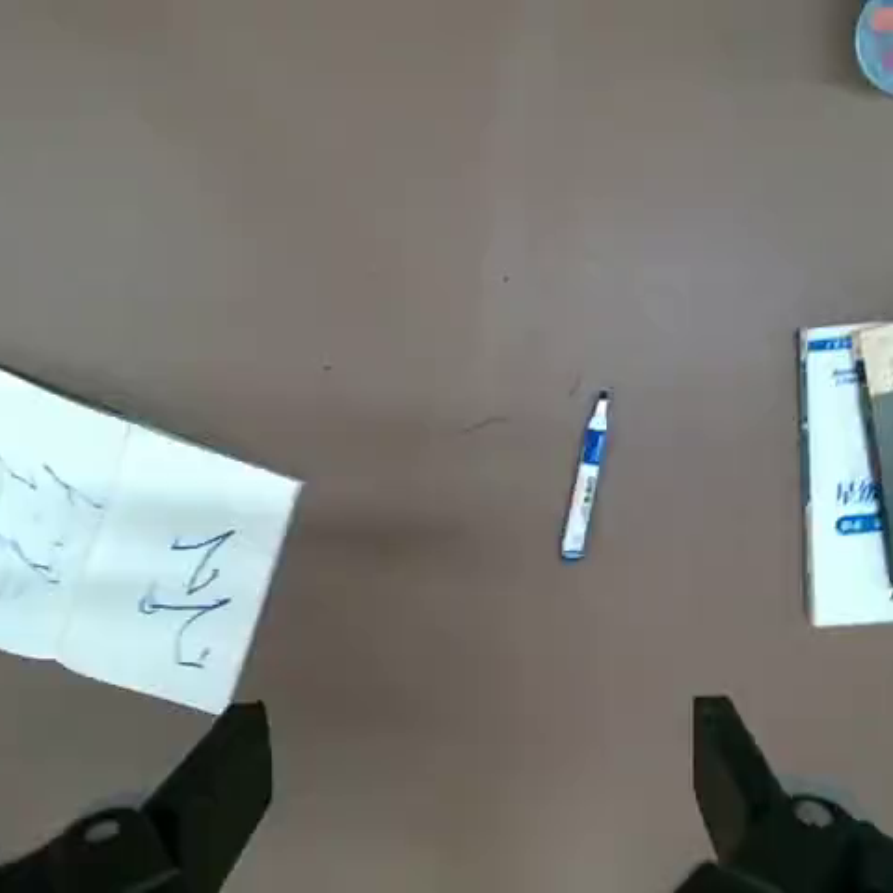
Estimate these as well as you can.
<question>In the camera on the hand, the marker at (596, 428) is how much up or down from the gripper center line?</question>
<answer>I'd say 24 millimetres up.</answer>
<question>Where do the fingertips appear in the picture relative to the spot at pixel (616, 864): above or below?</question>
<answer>In the picture, the fingertips are above the spot at pixel (616, 864).</answer>
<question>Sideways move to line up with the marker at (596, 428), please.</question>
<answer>Maybe 61 millimetres right.</answer>
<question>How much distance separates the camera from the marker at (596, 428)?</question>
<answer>About 560 millimetres from the camera.</answer>
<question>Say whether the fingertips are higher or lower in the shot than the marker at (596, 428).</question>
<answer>The fingertips are lower in the shot.</answer>
